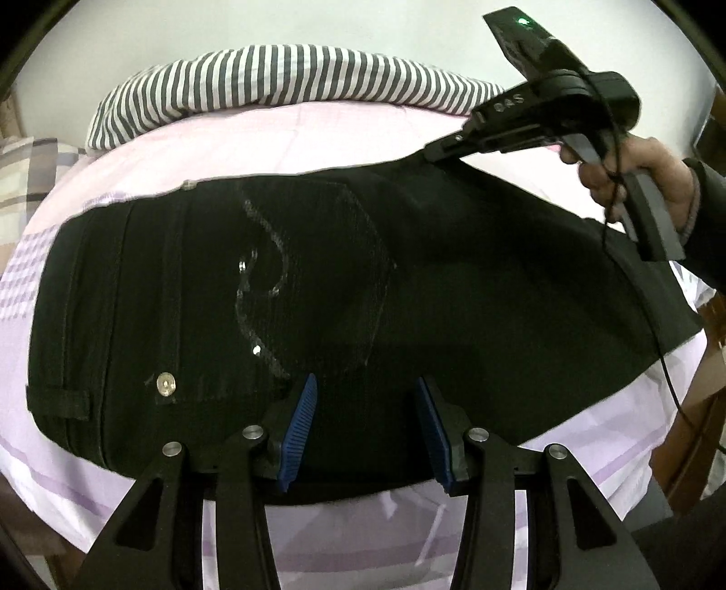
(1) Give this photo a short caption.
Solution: Handling a dark garment with grippers
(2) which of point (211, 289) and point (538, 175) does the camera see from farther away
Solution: point (538, 175)
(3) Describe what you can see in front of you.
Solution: A dark, denim-like garment with a metal button is spread over a padded surface covered in pale pink and lilac fabric. A hand on the right holds a black gripper-like device with a cable, and its tip is at the garment's upper edge. Your own black gripper fingers with blue pads show at the bottom, and a striped roll of fabric lies along the back.
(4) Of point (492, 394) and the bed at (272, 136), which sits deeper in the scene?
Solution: the bed at (272, 136)
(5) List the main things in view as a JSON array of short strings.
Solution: ["dark denim-like garment", "pale pink and lilac fabric", "striped fabric roll", "hand", "black handheld gripper device", "black cable", "black gripper fingers with blue pads"]
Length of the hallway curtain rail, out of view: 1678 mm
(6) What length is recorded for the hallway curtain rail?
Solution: 1678 mm
